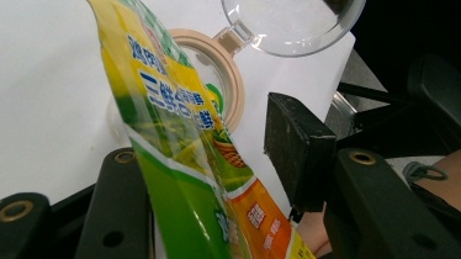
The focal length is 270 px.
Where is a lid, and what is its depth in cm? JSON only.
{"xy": [292, 5], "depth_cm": 16.1}
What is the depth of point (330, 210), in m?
0.08
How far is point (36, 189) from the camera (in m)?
0.20
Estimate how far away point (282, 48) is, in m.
0.17
